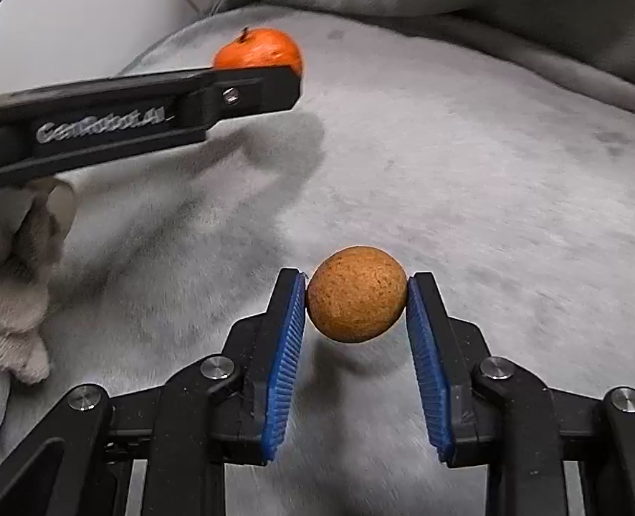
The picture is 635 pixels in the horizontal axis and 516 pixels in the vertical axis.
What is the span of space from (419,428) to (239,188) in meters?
0.142

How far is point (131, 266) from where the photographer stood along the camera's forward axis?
0.673 feet

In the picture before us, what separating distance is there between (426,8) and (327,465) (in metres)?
0.247

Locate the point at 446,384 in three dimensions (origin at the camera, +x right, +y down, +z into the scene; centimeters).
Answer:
(2.4, 2.5, 8.0)

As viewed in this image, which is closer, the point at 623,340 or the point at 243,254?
the point at 623,340

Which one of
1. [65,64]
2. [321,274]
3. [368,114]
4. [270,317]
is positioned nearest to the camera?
[270,317]

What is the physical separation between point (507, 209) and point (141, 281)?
169 mm

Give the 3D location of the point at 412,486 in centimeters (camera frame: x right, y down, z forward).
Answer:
(2.9, 7.7, 12.9)

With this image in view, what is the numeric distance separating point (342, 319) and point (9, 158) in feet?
0.316

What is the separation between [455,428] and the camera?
0.073m

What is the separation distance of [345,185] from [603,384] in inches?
5.53

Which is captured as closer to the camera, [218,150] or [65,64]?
[218,150]

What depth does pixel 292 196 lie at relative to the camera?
20.7cm

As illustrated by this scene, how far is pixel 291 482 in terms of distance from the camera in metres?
0.139

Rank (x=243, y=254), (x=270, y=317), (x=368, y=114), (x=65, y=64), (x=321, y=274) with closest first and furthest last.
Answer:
(x=270, y=317), (x=321, y=274), (x=243, y=254), (x=368, y=114), (x=65, y=64)

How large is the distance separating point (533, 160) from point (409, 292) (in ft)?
0.356

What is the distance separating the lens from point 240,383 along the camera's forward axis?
0.085 m

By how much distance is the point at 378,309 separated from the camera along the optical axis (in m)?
0.117

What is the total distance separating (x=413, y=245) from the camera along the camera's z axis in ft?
0.581

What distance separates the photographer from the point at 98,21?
0.283 metres

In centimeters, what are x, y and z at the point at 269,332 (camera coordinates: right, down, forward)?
(-1.1, 1.7, 9.7)

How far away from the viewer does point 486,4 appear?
0.212m
